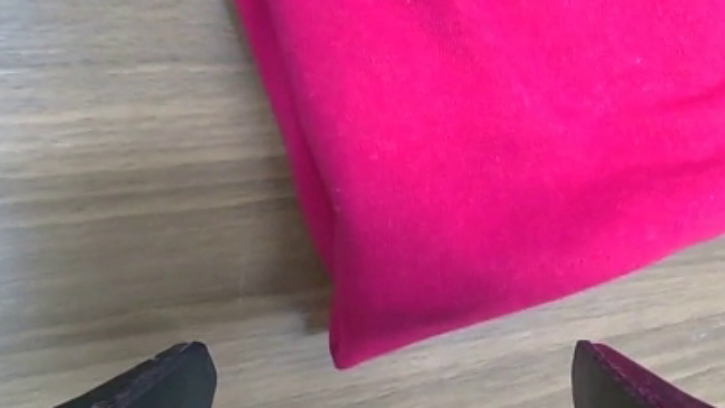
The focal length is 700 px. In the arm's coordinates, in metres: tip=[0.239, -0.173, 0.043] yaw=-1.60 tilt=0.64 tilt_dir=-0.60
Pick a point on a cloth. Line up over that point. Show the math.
Cloth: pixel (559, 63)
Going straight down, the gripper lands at: (355, 312)
Gap right in the image ≈ 0.054 m
Gap up in the image ≈ 0.057 m
Image right, in the arm's axes = (cos(yaw), sin(yaw)) = (cos(-1.60), sin(-1.60)) = (-0.029, -1.000)
Image up, in the arm's axes = (-sin(yaw), cos(yaw)) = (1.000, -0.029)
Move = gap right · image right + gap up · image up = 0.054 · (-0.029, -1.000) + 0.057 · (1.000, -0.029) = (0.055, -0.056) m
New position = tip + move = (0.239, -0.173) + (0.055, -0.056) = (0.294, -0.229) m
Length of the move = √(0.055² + (-0.056)²) = 0.078 m
Already lined up (within 0.02 m)? 0.078 ≥ 0.02, so no
